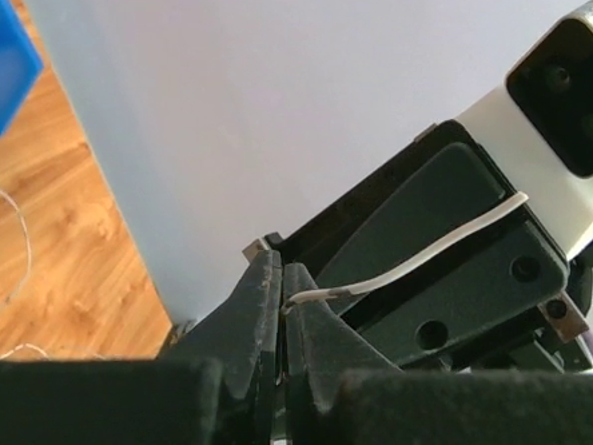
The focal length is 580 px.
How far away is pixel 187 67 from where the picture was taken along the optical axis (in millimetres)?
710

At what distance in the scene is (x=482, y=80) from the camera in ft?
2.276

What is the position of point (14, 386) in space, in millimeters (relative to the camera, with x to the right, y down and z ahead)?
(-16, 10, 33)

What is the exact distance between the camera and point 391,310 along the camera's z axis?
0.167m

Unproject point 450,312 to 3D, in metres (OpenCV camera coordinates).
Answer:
(0.044, 0.025, 0.167)

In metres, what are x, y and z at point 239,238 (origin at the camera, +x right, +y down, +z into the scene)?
(-0.079, 0.021, 0.797)

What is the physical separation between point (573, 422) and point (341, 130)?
2.324ft

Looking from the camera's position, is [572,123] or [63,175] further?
[63,175]

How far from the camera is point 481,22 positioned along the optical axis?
66.8 centimetres

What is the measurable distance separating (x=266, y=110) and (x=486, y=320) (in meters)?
0.592

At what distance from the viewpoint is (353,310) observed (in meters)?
0.170

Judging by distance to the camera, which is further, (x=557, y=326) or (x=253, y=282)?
(x=557, y=326)

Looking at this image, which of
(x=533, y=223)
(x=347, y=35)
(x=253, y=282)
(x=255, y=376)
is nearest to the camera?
(x=255, y=376)

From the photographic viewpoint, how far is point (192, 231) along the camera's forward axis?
2.616ft

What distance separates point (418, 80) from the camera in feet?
2.292

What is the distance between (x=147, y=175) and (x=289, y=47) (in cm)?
25.4

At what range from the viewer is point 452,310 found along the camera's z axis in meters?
0.167

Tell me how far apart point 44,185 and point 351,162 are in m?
0.370

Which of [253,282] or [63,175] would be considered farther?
[63,175]

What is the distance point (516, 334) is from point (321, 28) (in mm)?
562

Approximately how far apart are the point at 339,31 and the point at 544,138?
1.771 ft

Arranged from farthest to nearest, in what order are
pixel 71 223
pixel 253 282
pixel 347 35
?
pixel 347 35 > pixel 71 223 > pixel 253 282

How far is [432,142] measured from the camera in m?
0.185
